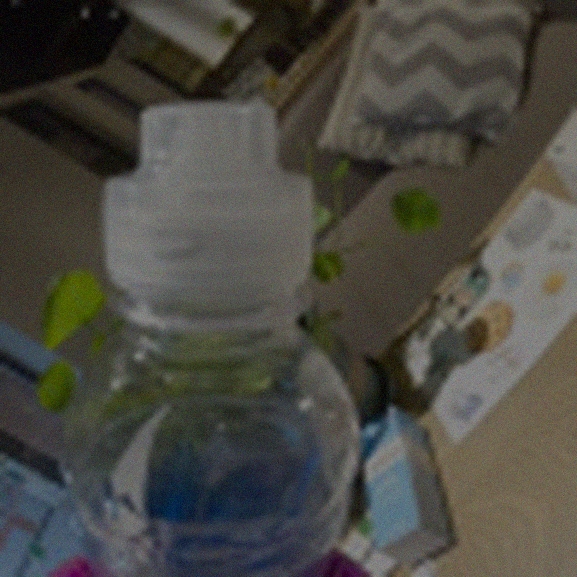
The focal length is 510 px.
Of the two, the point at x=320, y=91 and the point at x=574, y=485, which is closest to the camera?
point at x=574, y=485
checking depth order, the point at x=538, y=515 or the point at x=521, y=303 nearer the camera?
point at x=538, y=515
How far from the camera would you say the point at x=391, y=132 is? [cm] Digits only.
117
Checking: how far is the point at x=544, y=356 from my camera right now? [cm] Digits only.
34
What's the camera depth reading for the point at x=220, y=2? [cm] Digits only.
441
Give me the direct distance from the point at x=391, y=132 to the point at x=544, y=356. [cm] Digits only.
93
